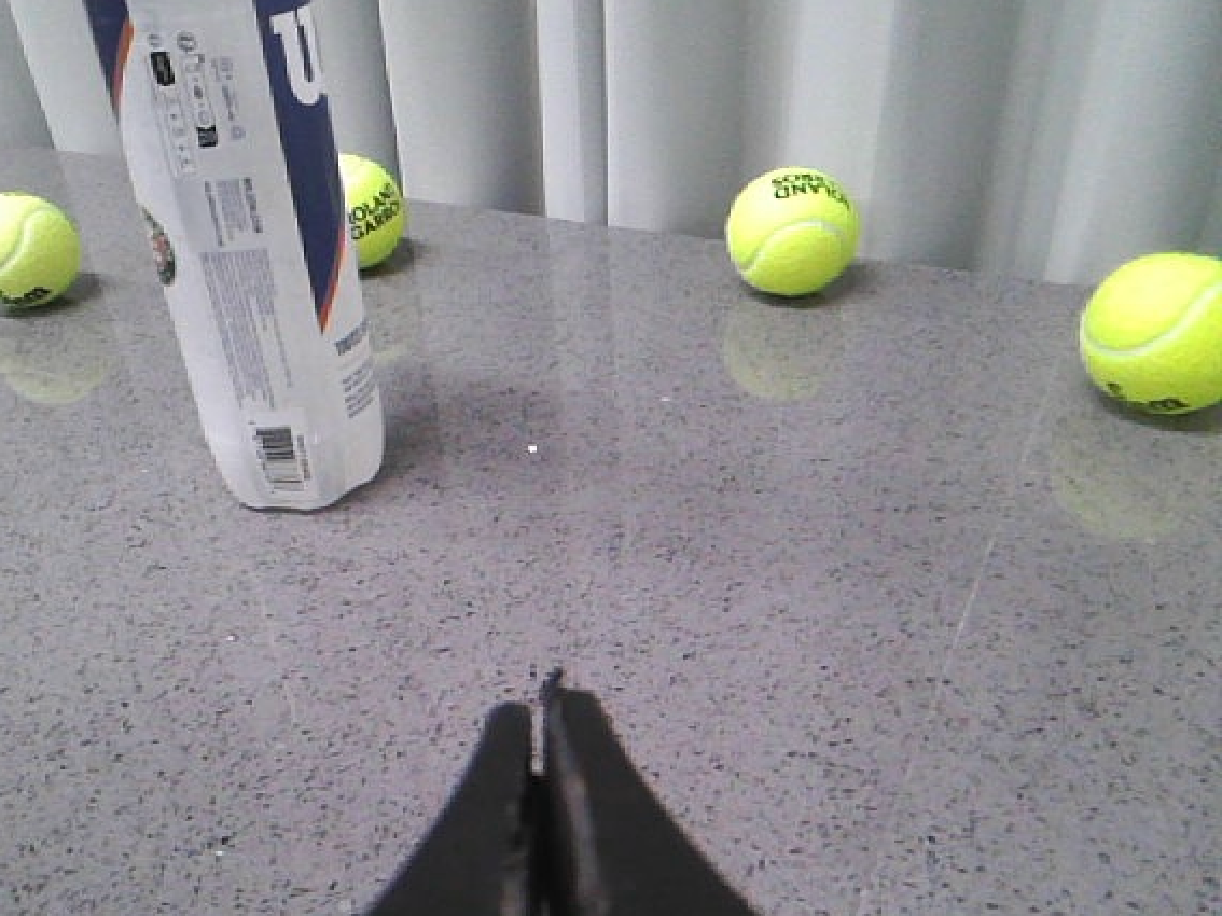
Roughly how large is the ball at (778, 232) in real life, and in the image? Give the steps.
True size ~ 6.8 cm
Endpoints: (727, 232), (858, 232)
Apparent size = 858 - 727 = 131 px
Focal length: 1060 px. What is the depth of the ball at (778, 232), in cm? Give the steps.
Depth = focal length * true size / apparent size = 1060 * 6.8 / 131 = 55.0 cm
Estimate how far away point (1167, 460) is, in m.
0.438
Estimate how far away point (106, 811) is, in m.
0.318
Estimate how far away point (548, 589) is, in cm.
39.1
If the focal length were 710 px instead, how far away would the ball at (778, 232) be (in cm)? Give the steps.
Depth = focal length * true size / apparent size = 710 * 6.8 / 131 = 36.9 cm
